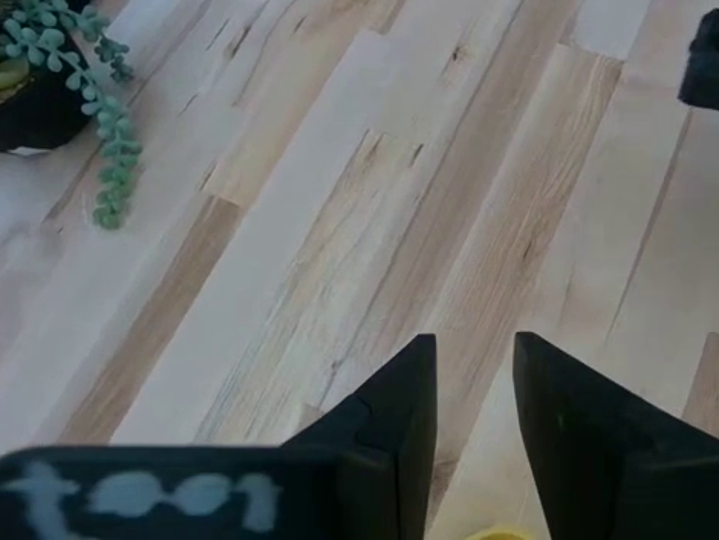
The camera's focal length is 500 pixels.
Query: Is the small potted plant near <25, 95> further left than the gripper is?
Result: yep
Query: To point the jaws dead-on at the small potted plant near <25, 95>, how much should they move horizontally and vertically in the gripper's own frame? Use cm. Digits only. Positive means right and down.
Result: -25.3, -5.3
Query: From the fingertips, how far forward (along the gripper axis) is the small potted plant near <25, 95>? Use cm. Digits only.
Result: 21.0
